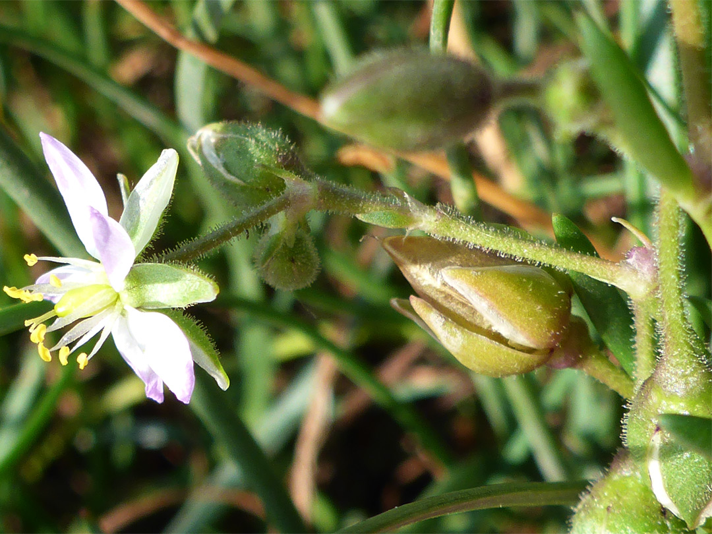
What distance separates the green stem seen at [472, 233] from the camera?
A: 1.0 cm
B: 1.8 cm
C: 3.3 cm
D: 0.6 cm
C: 3.3 cm
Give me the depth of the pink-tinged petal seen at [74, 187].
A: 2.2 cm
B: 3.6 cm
B: 3.6 cm
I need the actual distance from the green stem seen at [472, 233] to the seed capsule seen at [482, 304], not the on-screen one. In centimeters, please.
0.2 cm.
